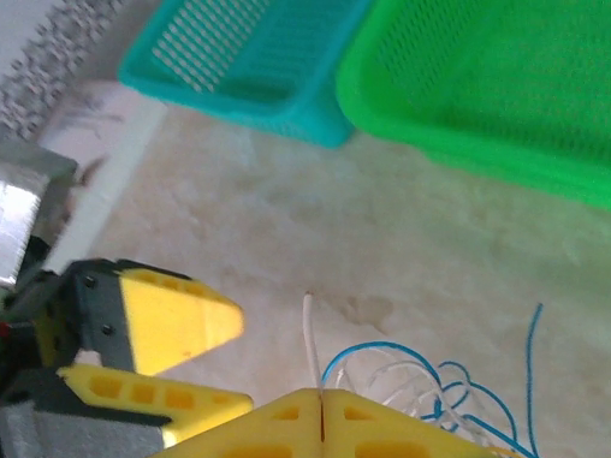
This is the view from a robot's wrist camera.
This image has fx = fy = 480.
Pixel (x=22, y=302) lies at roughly 7.7 in from the camera.
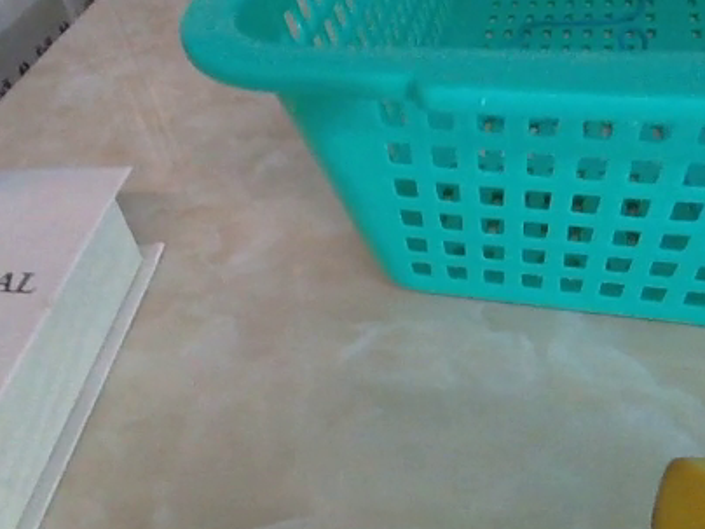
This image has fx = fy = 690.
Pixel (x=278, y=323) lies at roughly 8.9 in from the camera.
